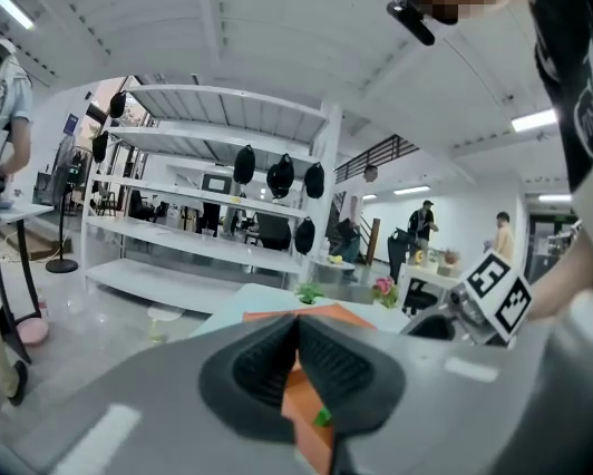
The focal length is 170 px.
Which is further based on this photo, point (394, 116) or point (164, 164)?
point (164, 164)

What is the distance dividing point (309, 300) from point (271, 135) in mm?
1833

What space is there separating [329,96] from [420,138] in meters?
1.67

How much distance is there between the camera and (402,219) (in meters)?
4.73

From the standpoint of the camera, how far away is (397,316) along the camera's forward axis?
0.53m

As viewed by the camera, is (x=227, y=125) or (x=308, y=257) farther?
(x=227, y=125)

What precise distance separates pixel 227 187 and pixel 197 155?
684 mm

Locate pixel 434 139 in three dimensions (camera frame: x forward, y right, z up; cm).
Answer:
(217.7, 240.2, 167.1)

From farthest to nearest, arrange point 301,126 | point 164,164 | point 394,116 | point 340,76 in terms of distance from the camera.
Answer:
point 164,164 > point 394,116 > point 340,76 > point 301,126

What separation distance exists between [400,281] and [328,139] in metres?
1.48

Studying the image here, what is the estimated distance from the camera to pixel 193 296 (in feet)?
4.14

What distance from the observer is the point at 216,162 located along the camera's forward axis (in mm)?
1610

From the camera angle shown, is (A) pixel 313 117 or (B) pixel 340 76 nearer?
(A) pixel 313 117

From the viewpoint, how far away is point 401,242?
68.64 inches

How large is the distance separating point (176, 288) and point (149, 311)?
30.6 centimetres

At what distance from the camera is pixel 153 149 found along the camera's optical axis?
1339 millimetres

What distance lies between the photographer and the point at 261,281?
1.84m

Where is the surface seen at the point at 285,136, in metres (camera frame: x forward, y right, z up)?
(1.677, -0.115, 1.115)

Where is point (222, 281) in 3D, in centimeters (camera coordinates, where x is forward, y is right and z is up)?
(170.9, -80.1, -48.3)

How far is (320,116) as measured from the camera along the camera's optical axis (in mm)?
1194

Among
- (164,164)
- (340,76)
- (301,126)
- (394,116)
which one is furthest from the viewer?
(164,164)

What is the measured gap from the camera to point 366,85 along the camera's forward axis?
1.66 meters

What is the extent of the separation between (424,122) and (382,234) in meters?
3.95
